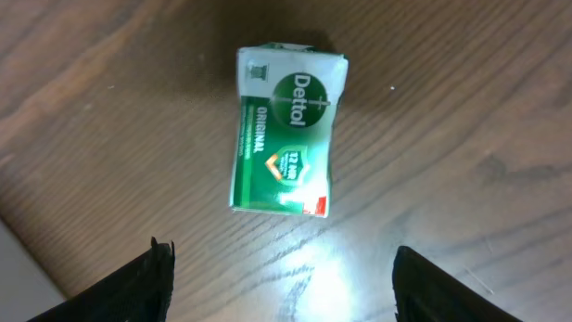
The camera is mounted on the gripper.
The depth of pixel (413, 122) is 7 inches.
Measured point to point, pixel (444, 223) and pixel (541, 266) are 3 inches apart.
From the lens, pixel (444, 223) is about 7 inches away.
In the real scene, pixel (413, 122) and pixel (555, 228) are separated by 4 inches, point to point.
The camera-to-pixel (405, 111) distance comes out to 7 inches.
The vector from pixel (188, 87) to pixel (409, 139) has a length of 5 inches.
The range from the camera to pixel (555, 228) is 7 inches.
